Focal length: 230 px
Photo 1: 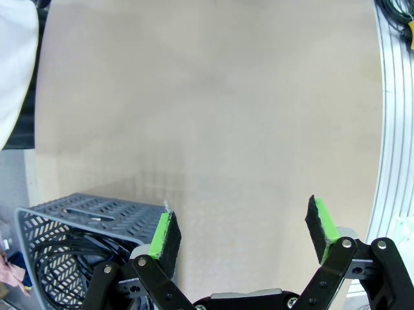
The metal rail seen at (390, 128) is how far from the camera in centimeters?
38.7 centimeters, roughly.
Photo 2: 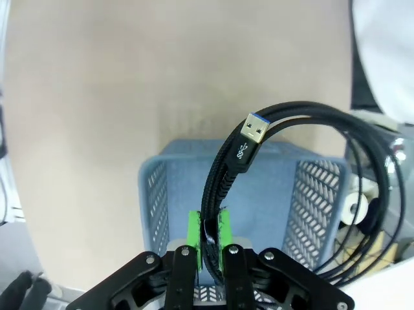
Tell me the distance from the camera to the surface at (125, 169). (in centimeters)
Approximately 34.0 centimeters.
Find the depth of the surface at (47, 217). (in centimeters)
About 35.7 centimeters.
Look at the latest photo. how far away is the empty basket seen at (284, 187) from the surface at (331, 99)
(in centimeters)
The distance is about 16.0 centimeters.
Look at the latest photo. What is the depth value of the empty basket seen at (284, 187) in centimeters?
Somewhere near 35.7 centimeters.
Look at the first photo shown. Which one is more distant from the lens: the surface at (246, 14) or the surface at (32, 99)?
It would be the surface at (32, 99).
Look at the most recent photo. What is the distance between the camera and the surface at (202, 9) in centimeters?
Maybe 28.0 centimeters.
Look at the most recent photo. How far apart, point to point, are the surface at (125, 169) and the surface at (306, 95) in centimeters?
That's roughly 29.6 centimeters.
